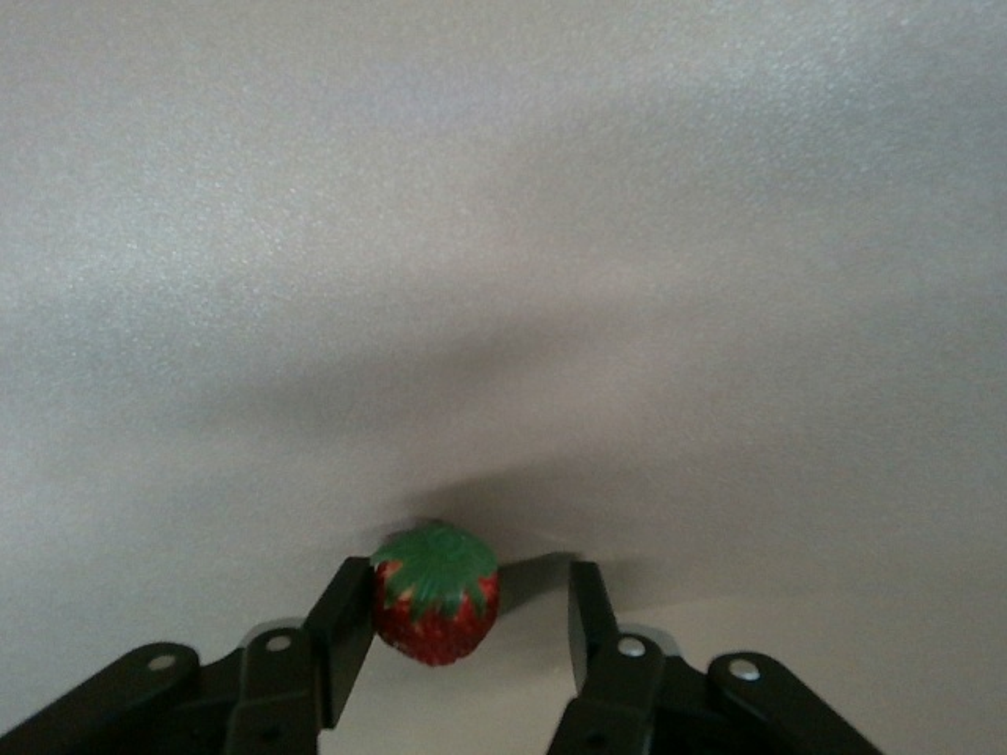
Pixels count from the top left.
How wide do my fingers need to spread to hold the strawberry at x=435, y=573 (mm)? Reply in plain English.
The real-world width of the strawberry at x=435, y=573 is close to 29 mm.

